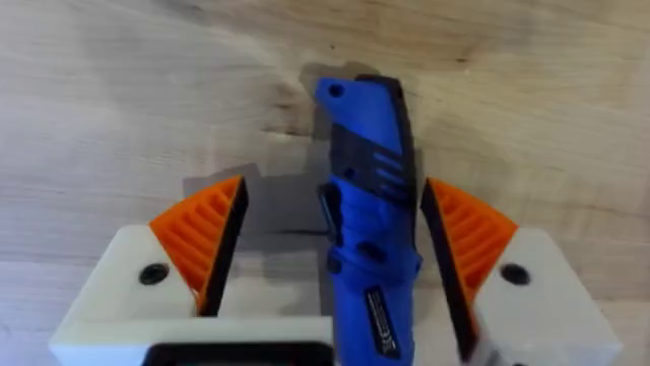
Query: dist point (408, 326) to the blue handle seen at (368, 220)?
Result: 7.2 centimetres
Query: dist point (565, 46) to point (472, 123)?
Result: 7.3 centimetres
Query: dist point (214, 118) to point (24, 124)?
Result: 9.4 centimetres
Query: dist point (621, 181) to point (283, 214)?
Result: 23.6 centimetres
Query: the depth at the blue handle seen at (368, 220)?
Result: 19.3 centimetres
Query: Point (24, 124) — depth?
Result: 19.0 centimetres
